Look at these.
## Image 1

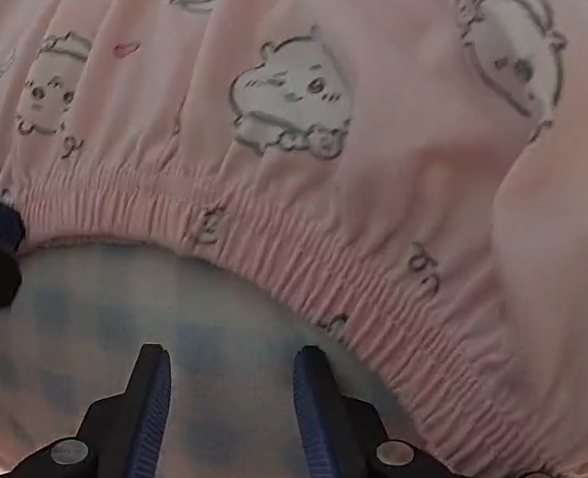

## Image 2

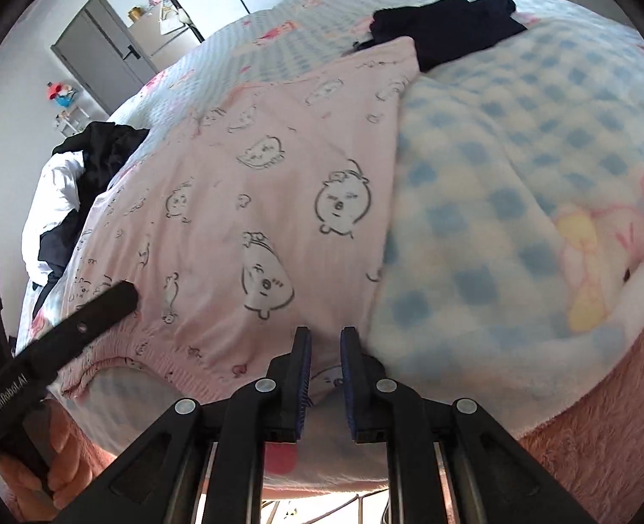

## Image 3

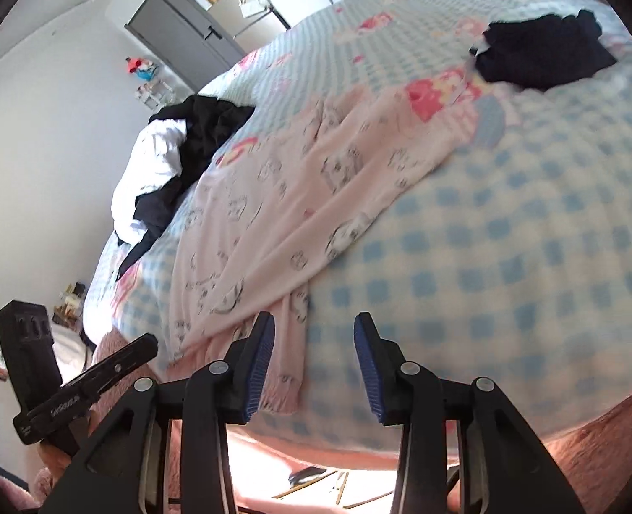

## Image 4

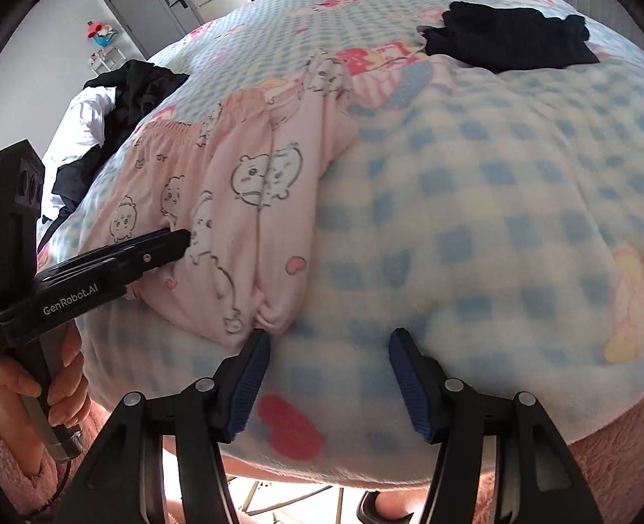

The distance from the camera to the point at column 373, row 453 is 3.3 inches.
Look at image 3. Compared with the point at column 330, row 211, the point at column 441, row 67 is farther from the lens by 1.9 inches.
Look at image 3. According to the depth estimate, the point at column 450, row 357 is 4.7 inches from the camera.
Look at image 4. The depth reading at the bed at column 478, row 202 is 3.5 inches.
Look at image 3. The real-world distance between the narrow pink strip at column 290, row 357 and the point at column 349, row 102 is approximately 12.4 inches.
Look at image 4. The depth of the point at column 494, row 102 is 4.2 inches.
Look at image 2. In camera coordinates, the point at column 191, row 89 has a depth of 21.1 inches.
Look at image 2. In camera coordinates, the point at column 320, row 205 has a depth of 5.3 inches.
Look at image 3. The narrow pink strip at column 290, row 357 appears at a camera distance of 7.1 inches.
